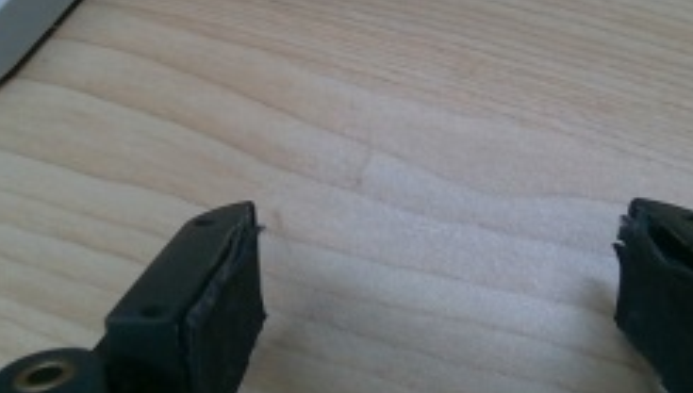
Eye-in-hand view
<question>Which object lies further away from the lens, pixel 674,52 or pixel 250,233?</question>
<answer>My answer is pixel 674,52.</answer>
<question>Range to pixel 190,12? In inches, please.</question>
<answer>I'd estimate 6.1 in.</answer>
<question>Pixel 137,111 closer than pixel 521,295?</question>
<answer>nope</answer>
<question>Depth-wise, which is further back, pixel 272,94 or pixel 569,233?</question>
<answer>That's pixel 272,94.</answer>
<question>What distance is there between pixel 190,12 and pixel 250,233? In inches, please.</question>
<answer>They're about 3.4 in apart.</answer>
